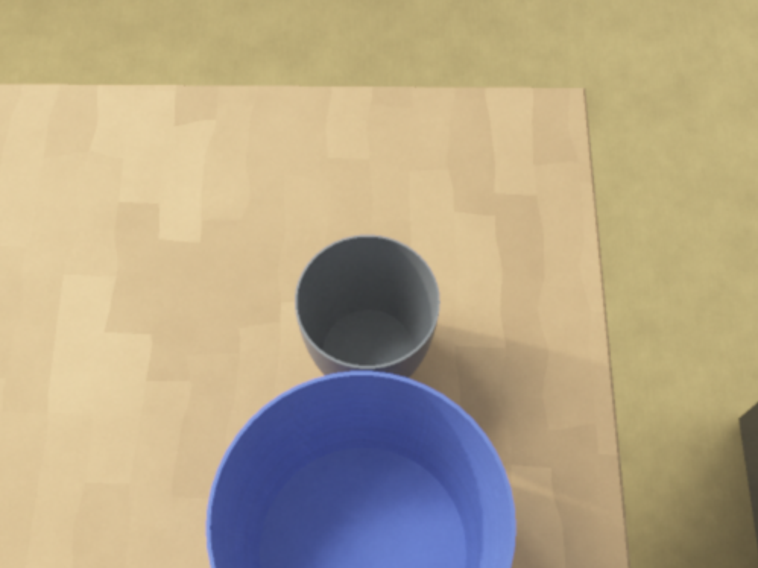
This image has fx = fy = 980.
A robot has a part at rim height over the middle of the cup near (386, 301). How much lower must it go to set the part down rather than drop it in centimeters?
7

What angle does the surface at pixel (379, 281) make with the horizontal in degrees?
81

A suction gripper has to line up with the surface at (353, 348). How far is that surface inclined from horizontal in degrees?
0

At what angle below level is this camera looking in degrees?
66

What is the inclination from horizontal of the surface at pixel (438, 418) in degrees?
83

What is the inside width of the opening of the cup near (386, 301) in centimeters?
7

